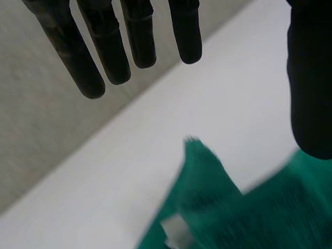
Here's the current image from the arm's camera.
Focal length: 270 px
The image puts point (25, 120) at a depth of 58.3 centimetres.
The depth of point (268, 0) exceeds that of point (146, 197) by 35.8 centimetres.
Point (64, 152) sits 62.6 centimetres from the camera.
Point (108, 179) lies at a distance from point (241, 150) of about 24.6 centimetres.
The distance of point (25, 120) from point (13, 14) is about 20.7 centimetres.
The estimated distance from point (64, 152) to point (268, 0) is 68.0 centimetres.
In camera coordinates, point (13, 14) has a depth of 54.7 centimetres.
